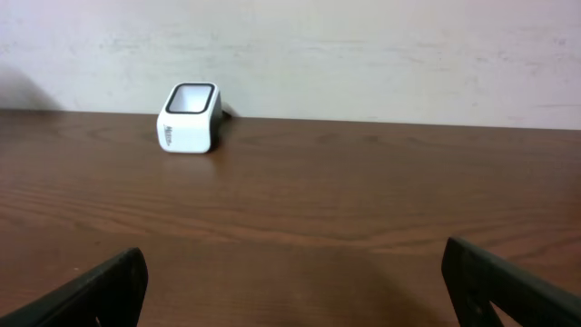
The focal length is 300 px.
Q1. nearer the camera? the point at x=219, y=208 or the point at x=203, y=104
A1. the point at x=219, y=208

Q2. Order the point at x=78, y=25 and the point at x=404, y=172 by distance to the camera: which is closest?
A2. the point at x=404, y=172

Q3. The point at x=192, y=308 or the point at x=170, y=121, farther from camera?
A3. the point at x=170, y=121

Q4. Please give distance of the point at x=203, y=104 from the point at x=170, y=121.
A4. ~0.062 m

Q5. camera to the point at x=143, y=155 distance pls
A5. ~0.490 m

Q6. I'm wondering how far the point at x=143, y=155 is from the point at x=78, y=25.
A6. ~0.314 m

